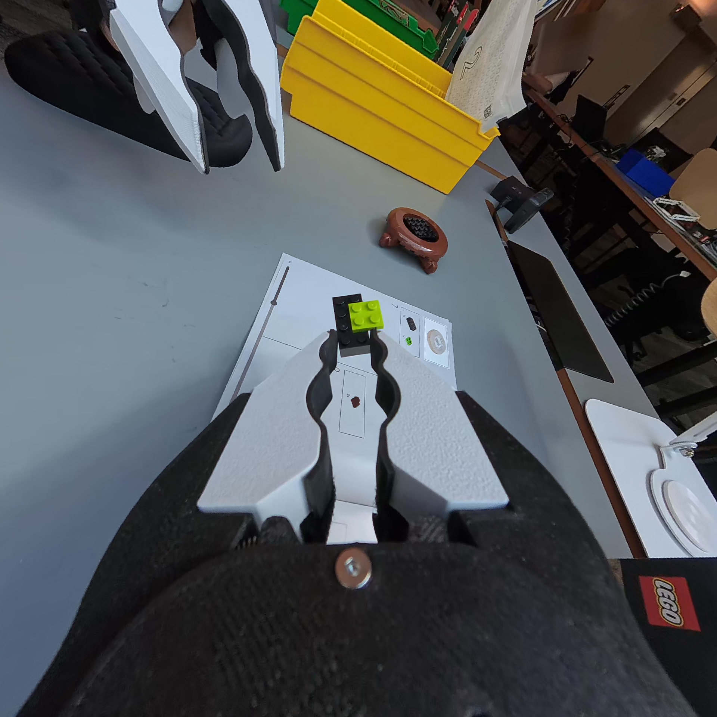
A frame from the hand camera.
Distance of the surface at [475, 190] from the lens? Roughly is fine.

0.57 m

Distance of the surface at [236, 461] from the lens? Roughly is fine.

0.07 m

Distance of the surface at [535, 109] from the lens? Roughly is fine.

2.39 m

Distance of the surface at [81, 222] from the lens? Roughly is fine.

0.20 m

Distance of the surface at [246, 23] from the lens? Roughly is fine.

0.17 m

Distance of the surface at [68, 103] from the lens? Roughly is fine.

0.25 m

